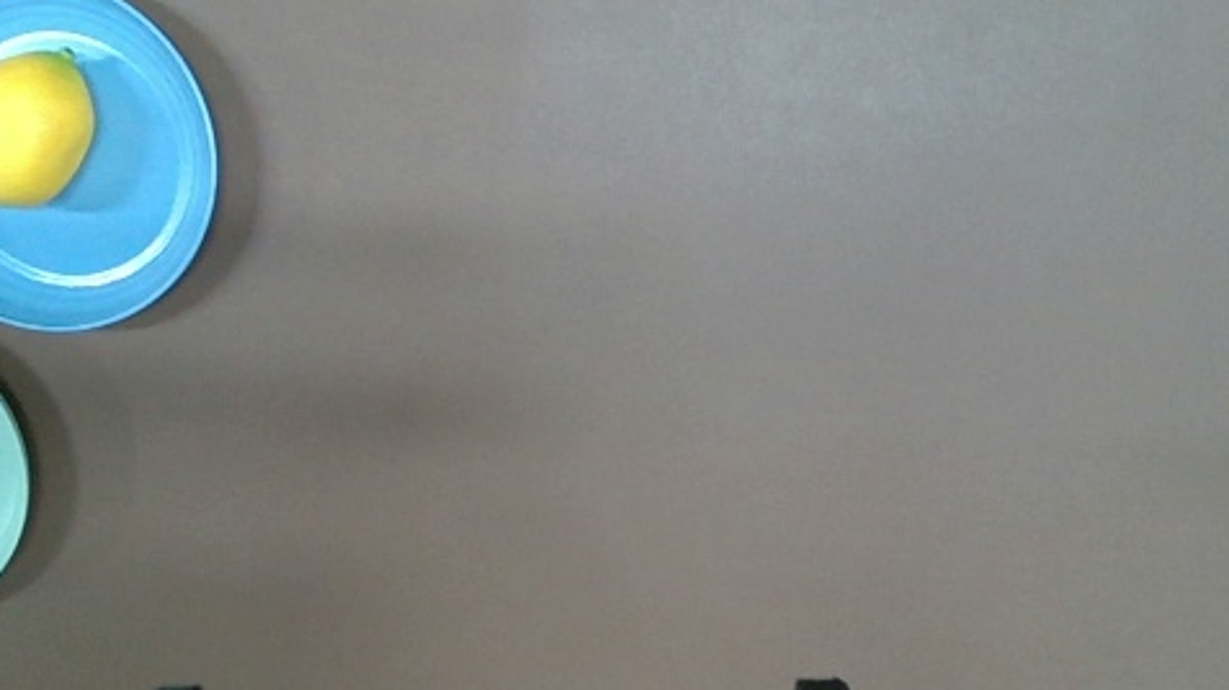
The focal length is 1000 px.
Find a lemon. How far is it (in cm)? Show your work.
Position in the image: (24, 124)
Endpoints: (21, 55), (21, 204)
Apparent size = 204 - 55 = 149 px
Physical size ≈ 8.0 cm
Depth = focal length * physical size / apparent size = 1000 * 8.0 / 149 = 53.7 cm
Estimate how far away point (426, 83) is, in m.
0.56
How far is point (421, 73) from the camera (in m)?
0.56
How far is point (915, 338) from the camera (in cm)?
58.3
